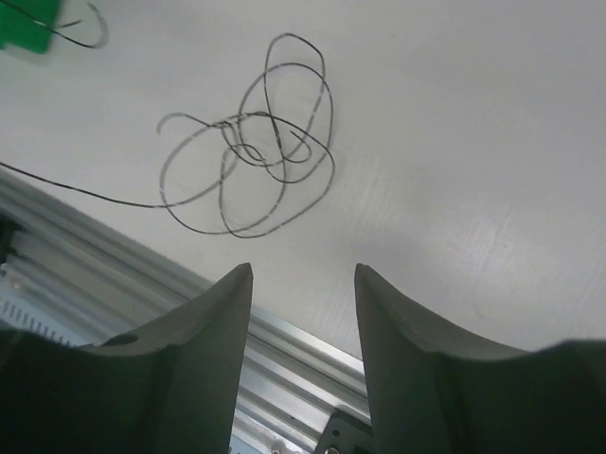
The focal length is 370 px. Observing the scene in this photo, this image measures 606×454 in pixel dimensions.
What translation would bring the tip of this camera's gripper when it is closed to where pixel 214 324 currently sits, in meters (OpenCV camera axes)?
(-0.022, 0.006, -0.060)

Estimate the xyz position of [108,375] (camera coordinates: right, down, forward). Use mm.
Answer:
(-26, 19, 46)

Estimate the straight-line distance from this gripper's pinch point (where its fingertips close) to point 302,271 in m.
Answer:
0.196

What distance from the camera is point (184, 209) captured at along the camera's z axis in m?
0.369

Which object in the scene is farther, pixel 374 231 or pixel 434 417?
pixel 374 231

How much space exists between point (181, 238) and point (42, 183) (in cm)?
18.8

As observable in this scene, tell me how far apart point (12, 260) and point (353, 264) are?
398 mm

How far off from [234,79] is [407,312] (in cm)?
32.0

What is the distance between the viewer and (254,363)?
358 mm

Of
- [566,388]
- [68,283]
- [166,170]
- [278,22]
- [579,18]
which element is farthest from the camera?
[68,283]

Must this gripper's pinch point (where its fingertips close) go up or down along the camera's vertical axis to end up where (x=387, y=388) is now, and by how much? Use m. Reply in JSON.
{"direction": "down", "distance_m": 0.022}

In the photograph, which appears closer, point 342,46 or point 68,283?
point 342,46

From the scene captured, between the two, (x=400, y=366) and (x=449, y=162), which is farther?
(x=449, y=162)

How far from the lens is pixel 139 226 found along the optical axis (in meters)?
0.382

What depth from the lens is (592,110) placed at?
0.287 m

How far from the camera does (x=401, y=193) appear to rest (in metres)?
0.321

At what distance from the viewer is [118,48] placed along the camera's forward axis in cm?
38.1

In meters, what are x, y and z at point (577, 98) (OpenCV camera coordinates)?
(0.207, -0.100, 0.289)

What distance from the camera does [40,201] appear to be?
414mm

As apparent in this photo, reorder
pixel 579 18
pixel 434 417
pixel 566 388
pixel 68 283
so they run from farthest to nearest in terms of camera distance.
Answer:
pixel 68 283 > pixel 579 18 > pixel 434 417 > pixel 566 388

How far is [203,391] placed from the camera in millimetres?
80

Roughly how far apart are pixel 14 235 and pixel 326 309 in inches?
14.81

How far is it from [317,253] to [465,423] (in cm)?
28.6

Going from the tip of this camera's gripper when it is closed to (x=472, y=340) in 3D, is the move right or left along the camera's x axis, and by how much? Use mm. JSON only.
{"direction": "right", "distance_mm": 35}

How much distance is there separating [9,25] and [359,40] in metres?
0.336

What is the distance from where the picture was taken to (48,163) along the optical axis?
1.339 ft

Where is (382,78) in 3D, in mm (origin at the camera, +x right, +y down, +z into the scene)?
(62, -129, 321)
